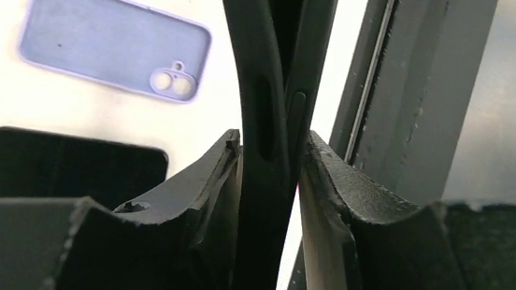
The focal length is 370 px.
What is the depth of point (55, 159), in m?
0.307
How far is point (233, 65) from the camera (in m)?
0.351
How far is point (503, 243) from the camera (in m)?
0.032
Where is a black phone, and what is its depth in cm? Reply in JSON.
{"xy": [26, 164], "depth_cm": 30.1}
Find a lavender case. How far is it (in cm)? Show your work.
Location: (84, 33)
Edge pixels: (103, 84), (127, 1)
Size in the image = √((127 - 103)² + (84 - 1)²) = 86 px
Physical size ≈ 7.5 cm
Distance from the camera = focal length · physical size / size in the image = 370 · 7.5 / 86 = 32.3 cm
